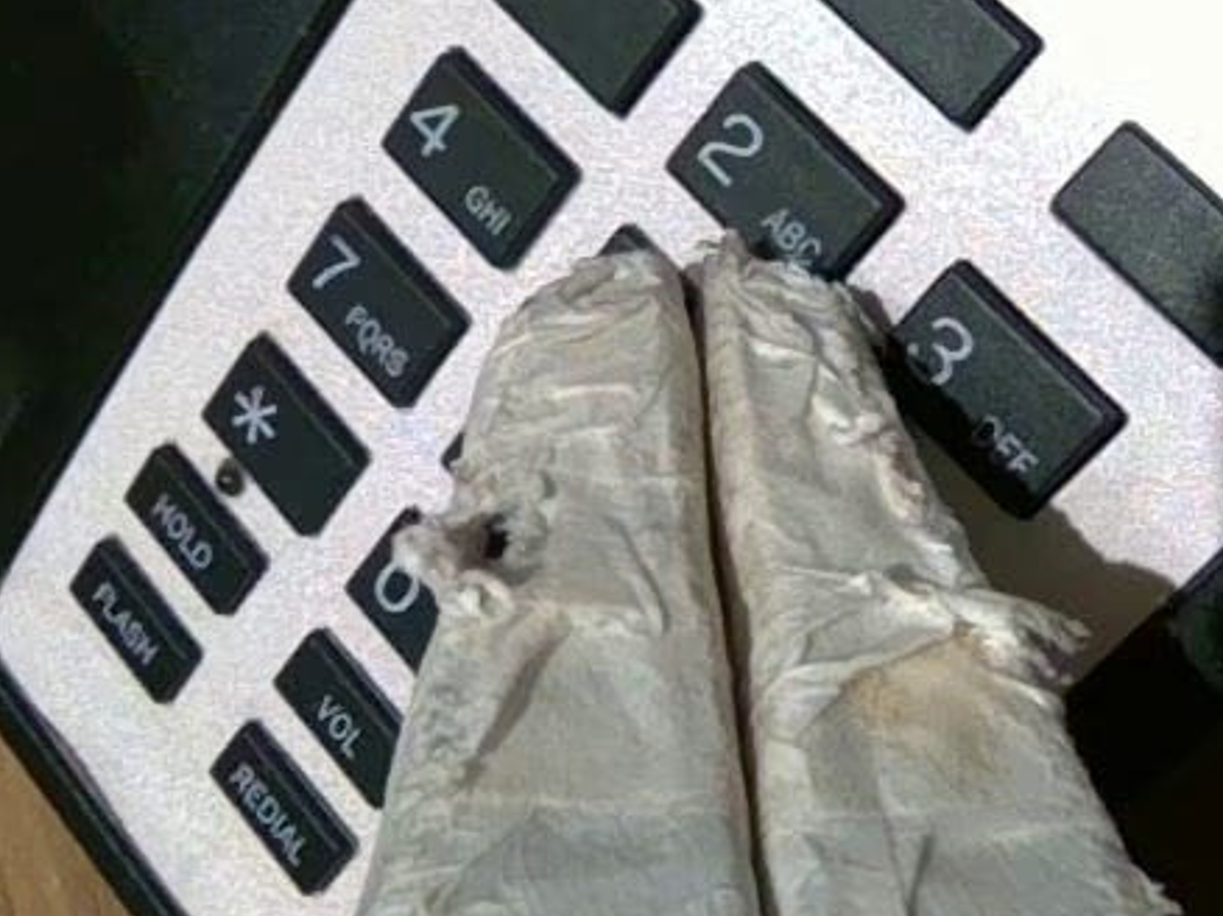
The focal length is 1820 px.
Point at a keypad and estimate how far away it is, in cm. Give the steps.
Pixel: (766, 171)
Endpoints: (706, 112), (858, 256)
Size in the image = sqrt((858 - 706)^2 + (256 - 112)^2) = 209 px
Real size ≈ 1.5 cm
Distance from the camera = focal length * real size / size in the image = 1820 * 1.5 / 209 = 13.1 cm
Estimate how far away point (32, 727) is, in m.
0.175
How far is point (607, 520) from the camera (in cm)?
9.5
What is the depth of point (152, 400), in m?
0.159
